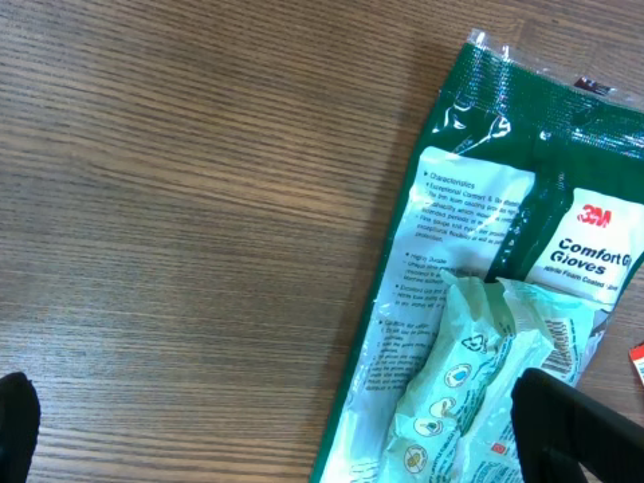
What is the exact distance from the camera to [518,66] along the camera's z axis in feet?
0.597

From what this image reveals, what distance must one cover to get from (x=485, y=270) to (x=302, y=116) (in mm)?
106

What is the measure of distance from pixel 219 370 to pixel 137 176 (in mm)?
97

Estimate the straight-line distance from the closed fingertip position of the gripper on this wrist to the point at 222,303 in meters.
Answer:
0.104

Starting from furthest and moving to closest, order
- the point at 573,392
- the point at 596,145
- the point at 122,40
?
the point at 596,145 → the point at 122,40 → the point at 573,392

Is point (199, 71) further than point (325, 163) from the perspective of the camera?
No

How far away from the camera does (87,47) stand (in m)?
0.149

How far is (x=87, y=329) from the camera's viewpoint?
0.183 meters

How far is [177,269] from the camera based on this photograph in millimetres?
183

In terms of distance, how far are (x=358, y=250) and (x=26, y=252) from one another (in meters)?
0.140

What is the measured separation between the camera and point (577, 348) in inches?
7.82

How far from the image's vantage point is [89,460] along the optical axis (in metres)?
0.204

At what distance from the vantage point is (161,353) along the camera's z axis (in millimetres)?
194

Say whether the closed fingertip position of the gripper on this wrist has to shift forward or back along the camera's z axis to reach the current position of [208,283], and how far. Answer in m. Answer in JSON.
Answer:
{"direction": "forward", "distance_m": 0.093}

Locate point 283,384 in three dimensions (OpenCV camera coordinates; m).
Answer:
(-0.019, 0.070, 0.213)

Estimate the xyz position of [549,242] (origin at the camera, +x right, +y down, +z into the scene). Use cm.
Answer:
(10.0, 0.0, 20.1)

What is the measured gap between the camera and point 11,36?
0.142 metres

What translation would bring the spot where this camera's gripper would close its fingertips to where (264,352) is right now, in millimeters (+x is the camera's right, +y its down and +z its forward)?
(-18, 19, 110)

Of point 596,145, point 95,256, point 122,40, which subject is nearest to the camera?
point 122,40

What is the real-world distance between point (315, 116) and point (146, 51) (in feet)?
0.221

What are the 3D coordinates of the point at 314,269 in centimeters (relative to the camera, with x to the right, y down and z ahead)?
(-0.4, 1.2, 19.6)

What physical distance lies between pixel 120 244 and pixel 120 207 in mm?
16

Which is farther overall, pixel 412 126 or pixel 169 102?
pixel 412 126

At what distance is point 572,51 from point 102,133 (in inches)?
7.64

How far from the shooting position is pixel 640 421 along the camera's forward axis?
276 mm

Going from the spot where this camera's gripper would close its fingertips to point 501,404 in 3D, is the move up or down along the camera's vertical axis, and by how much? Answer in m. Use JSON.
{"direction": "down", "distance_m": 0.038}

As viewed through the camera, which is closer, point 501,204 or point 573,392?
point 573,392
